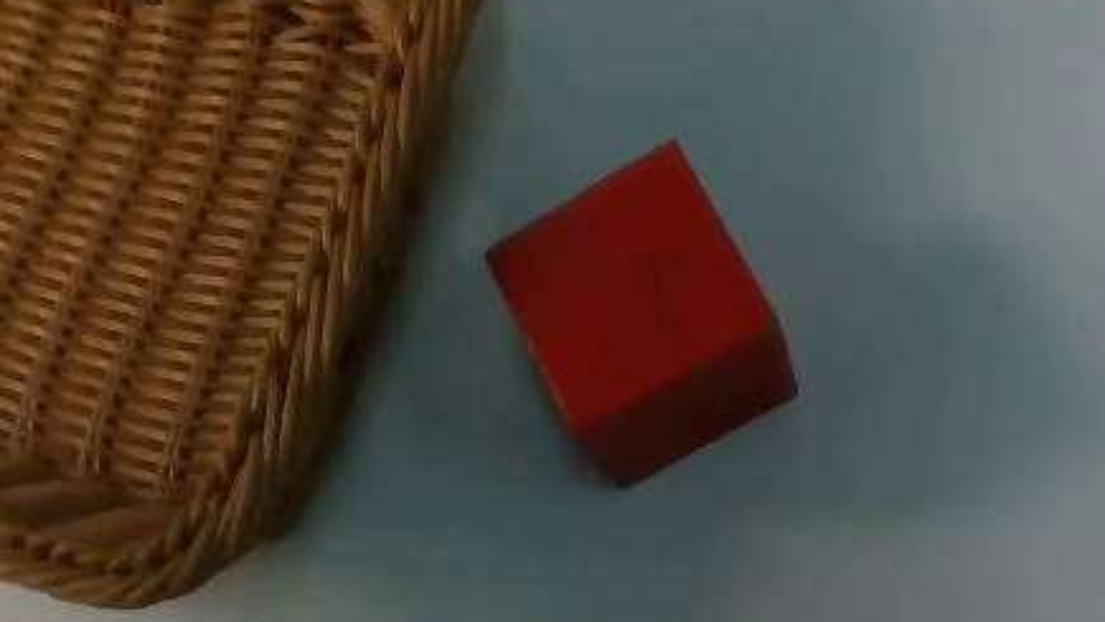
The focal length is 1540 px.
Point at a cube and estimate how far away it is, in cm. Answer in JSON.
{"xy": [643, 313], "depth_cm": 32.6}
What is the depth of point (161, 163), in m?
0.427
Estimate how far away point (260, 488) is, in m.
0.329
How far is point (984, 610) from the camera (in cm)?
33.9
